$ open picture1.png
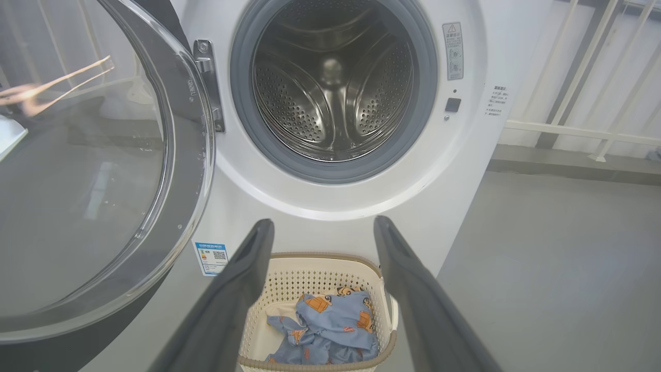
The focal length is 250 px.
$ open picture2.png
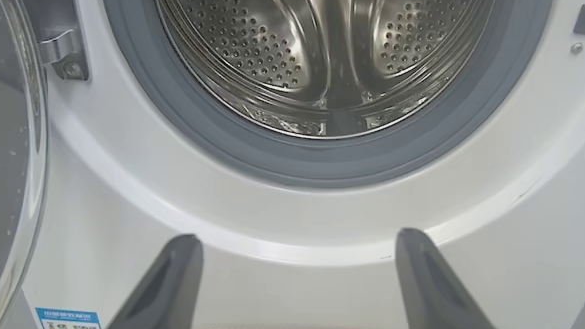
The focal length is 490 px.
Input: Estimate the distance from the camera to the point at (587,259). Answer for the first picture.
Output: It's roughly 751mm from the lens.
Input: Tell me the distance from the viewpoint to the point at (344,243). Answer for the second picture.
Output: Its depth is about 470mm.
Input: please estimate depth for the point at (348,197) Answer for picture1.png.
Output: The depth is 508mm.
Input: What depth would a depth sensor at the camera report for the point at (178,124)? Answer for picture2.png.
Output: 409mm, roughly.
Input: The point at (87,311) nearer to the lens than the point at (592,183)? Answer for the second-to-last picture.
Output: yes
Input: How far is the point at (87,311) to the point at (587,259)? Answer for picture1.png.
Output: approx 1138mm
